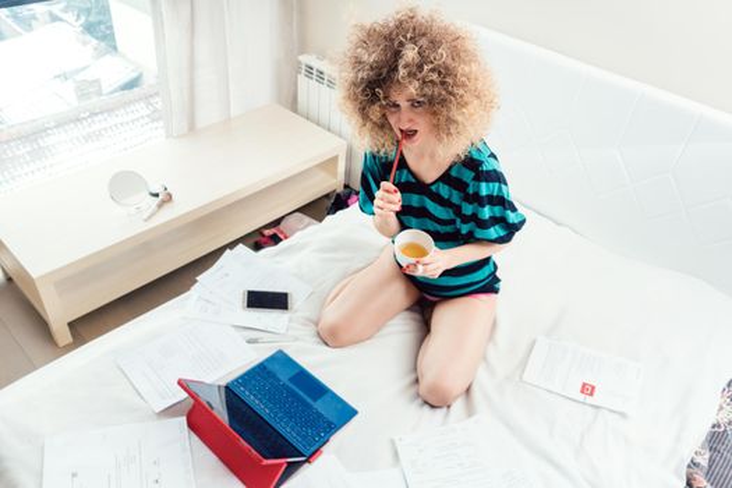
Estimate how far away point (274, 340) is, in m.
1.504
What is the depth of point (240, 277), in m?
1.648
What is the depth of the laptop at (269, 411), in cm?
130.3
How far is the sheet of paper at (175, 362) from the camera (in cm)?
143.4
